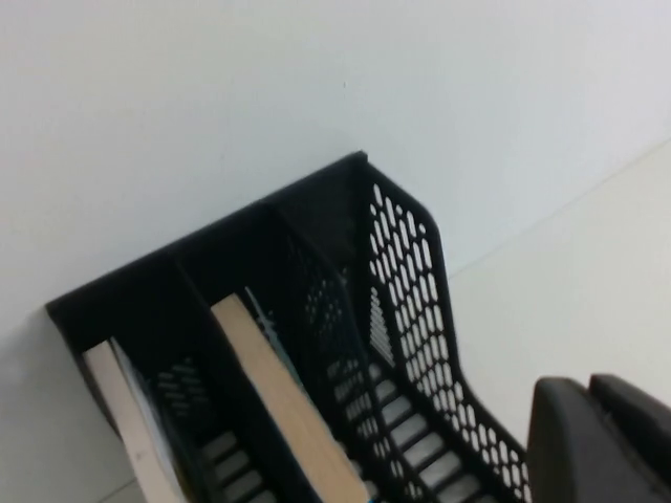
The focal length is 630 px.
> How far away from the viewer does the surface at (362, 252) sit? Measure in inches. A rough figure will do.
21 in
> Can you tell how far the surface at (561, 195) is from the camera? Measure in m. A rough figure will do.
0.74 m
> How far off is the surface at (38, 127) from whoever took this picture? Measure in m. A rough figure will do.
0.32 m
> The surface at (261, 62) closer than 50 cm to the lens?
Yes
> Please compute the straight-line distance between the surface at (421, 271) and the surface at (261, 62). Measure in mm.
206 mm
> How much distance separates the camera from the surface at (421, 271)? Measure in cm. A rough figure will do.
49 cm
